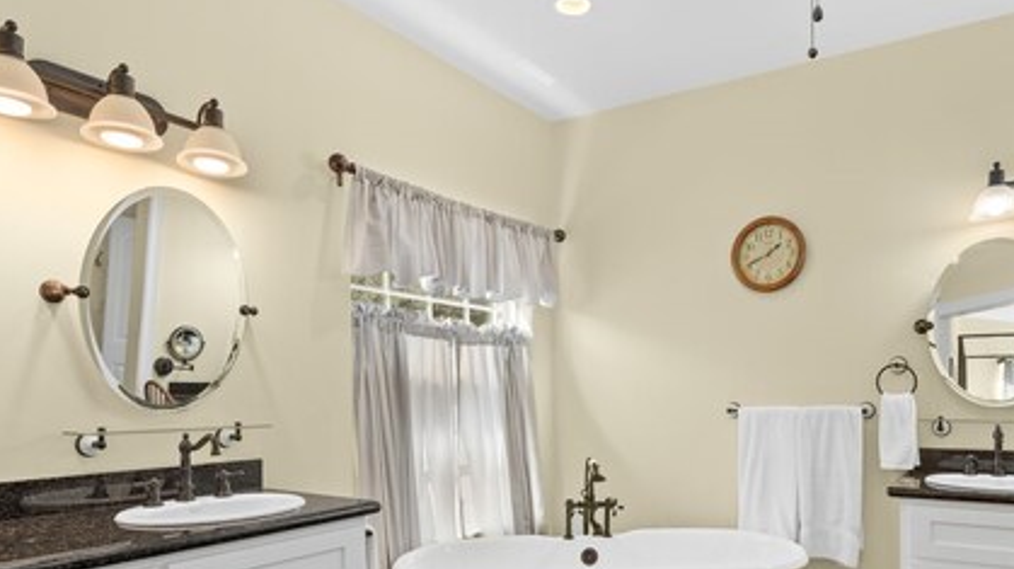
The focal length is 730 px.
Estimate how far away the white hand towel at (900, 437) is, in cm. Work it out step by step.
Edge pixels: (898, 393), (900, 472)
Physical size ≈ 33.1 cm
Size in the image = √((900 - 898)² + (472 - 393)²) = 79 px
Depth = focal length · physical size / size in the image = 730 · 33.1 / 79 = 305.9 cm
